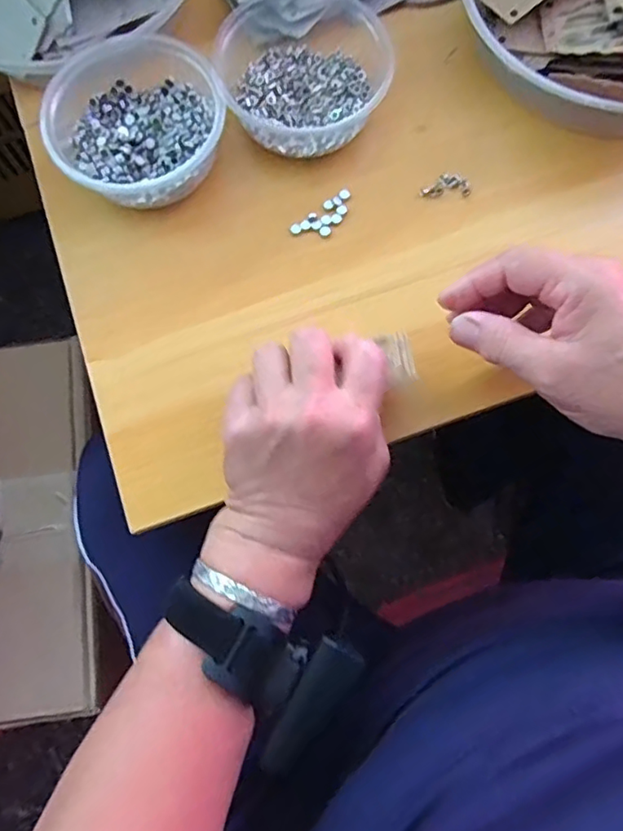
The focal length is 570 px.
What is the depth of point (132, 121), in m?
0.343
